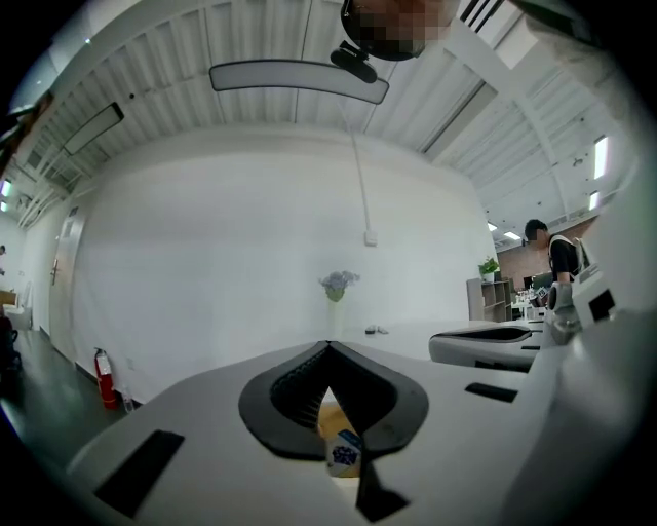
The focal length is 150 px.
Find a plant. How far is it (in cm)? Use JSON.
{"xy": [336, 282], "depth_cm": 68.4}
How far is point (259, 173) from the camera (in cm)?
101.2
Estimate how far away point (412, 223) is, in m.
1.18
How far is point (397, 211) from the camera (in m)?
1.18
